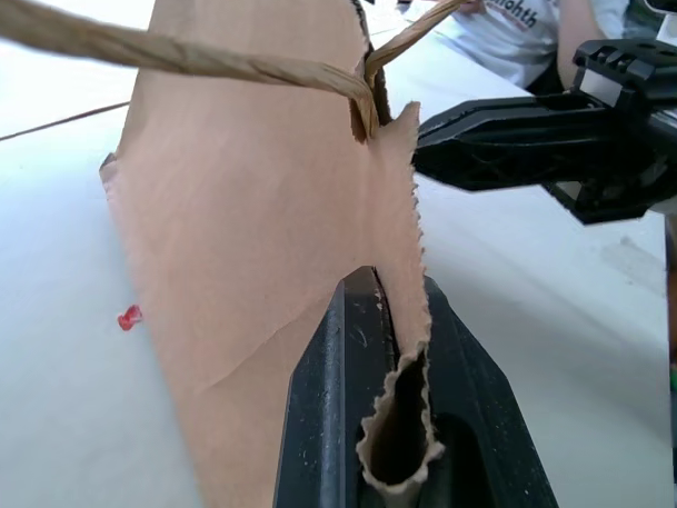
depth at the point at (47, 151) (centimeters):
24
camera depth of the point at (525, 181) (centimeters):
16
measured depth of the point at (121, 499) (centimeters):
14
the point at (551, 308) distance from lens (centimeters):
29
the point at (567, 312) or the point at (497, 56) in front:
point at (567, 312)
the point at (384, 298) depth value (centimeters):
8
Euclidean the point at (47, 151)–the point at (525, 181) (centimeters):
25
